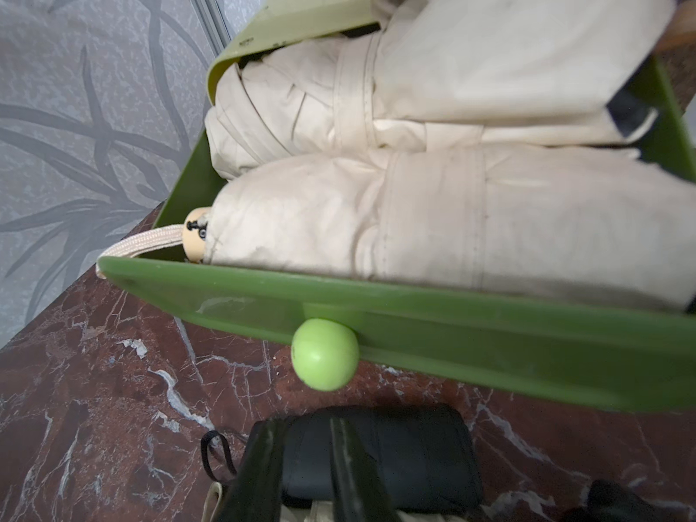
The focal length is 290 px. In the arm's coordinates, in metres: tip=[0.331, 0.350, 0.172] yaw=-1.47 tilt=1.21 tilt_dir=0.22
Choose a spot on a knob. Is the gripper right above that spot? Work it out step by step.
Knob: at (325, 353)
Spot straight below the gripper: (374, 492)
Error right in the image ≈ 0.010 m (as if seen from straight overhead; perspective puts the point's pixel left of the landing spot)
Error up in the image ≈ 0.017 m
Image right, in the arm's axes = (cos(yaw), sin(yaw)) = (cos(-1.47), sin(-1.47)) = (0.101, -0.995)
Image up, in the arm's axes = (-sin(yaw), cos(yaw)) = (0.995, 0.101)
Move = error right × image right + error up × image up = 0.010 × (0.101, -0.995) + 0.017 × (0.995, 0.101) = (0.018, -0.008) m
Goal = tip + move = (0.331, 0.350) + (0.018, -0.008) = (0.349, 0.342) m
Distance to move = √(0.018² + (-0.008)²) = 0.01970 m
Lined up (within 0.02 m)? 0.01970 < 0.02, so yes
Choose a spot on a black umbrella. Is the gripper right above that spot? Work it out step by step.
Black umbrella: at (406, 456)
Spot straight below the gripper: (374, 492)
Error right in the image ≈ 0.027 m
Error up in the image ≈ 0.011 m
Image right, in the arm's axes = (cos(yaw), sin(yaw)) = (cos(-1.47), sin(-1.47)) = (0.101, -0.995)
Image up, in the arm's axes = (-sin(yaw), cos(yaw)) = (0.995, 0.101)
Move = error right × image right + error up × image up = 0.027 × (0.101, -0.995) + 0.011 × (0.995, 0.101) = (0.014, -0.026) m
Goal = tip + move = (0.331, 0.350) + (0.014, -0.026) = (0.345, 0.324) m
Distance to move = √(0.014² + (-0.026)²) = 0.030 m
Lined up (within 0.02 m)? 0.030 ≥ 0.02, so no
